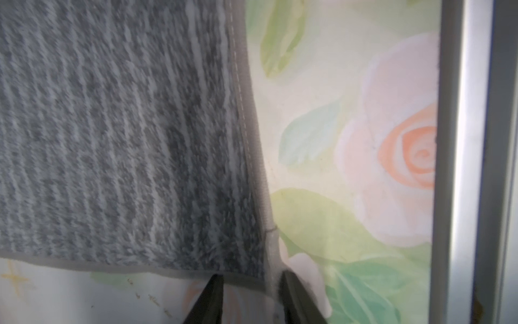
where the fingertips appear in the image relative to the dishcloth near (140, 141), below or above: Below.
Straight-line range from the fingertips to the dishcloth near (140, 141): 8.6 cm.
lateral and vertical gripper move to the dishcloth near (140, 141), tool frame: 5.8 cm left / 5.8 cm up.
